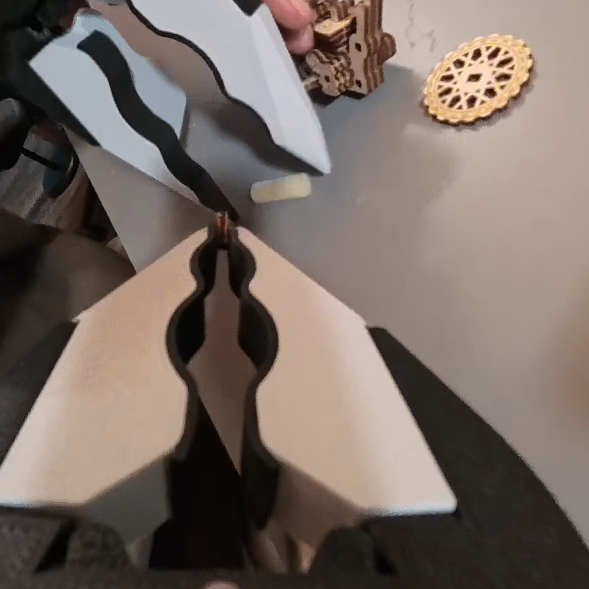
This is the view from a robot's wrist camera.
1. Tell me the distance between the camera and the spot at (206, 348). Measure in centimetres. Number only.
21.0
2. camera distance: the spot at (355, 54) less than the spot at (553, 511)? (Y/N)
N
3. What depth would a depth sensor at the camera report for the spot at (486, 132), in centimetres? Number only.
17.1
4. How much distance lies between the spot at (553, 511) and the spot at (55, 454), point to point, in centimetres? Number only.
6.7
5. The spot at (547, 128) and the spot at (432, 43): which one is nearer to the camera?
spot at (547, 128)
